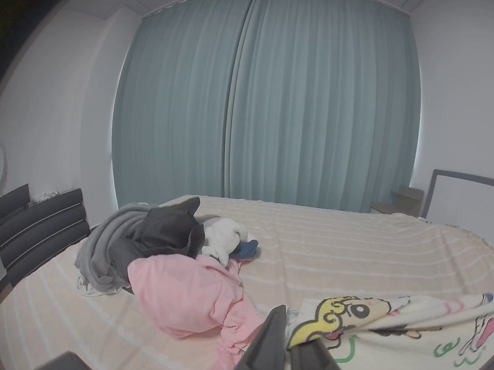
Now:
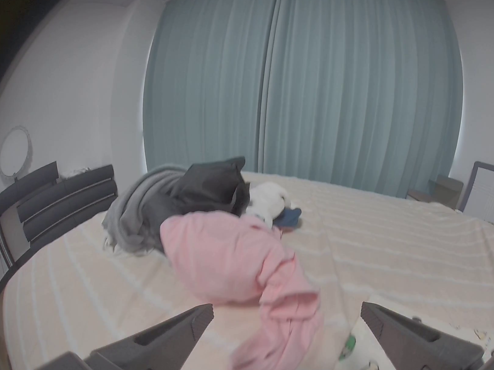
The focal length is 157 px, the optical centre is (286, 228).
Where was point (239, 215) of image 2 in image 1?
[194, 256]
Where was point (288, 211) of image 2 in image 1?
[244, 244]
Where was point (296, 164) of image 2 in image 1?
[261, 186]
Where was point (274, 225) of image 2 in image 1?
[231, 259]
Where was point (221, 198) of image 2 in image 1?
[177, 241]
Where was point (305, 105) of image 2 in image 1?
[269, 128]
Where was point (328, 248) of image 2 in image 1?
[283, 277]
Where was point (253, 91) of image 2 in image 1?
[219, 115]
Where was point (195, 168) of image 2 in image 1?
[153, 213]
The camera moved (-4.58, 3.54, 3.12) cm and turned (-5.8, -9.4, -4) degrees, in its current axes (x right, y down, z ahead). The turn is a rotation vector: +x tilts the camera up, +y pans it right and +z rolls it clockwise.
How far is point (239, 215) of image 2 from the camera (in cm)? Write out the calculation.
In image 1: (194, 256)
Lens distortion: too large to triangulate
Depth by eye: about 26.9 cm
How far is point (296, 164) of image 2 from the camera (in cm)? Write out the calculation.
In image 1: (261, 186)
Lens distortion: small
Corrected for the turn = (261, 186) rotated by (5.8, 9.4, 4) degrees = (290, 168)
Parallax in x = 290 - 296 = -6 px, too small to triangulate
Depth by eye: about 124.6 cm
